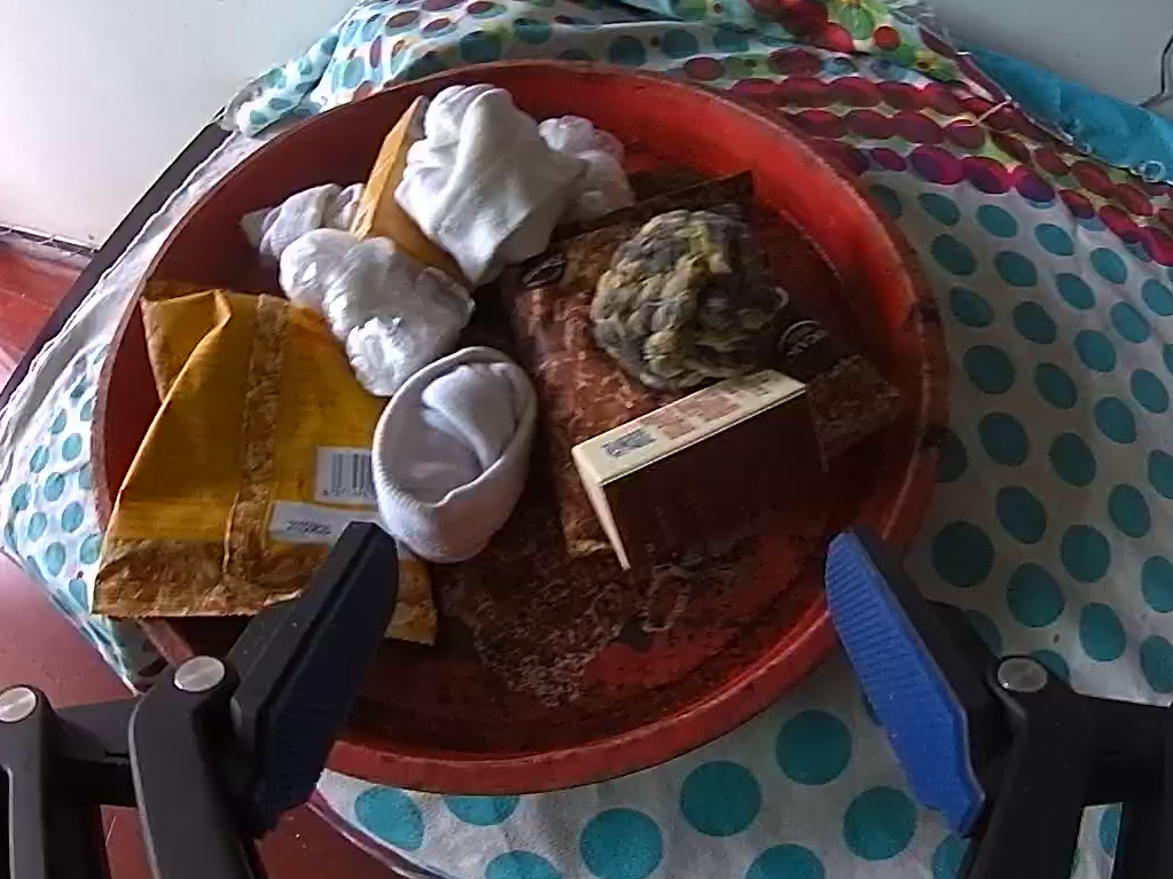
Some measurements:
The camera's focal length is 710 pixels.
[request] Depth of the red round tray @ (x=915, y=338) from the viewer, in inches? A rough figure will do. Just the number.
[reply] 9
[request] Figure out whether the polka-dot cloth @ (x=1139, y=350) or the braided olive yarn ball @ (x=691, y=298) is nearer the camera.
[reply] braided olive yarn ball
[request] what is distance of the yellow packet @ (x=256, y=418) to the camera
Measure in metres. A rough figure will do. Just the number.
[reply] 0.21
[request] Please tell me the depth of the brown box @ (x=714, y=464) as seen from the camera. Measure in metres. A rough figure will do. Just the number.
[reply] 0.18
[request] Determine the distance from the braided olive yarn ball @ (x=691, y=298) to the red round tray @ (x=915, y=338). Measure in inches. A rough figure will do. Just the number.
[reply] 4
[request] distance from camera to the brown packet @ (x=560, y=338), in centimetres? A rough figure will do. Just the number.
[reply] 23
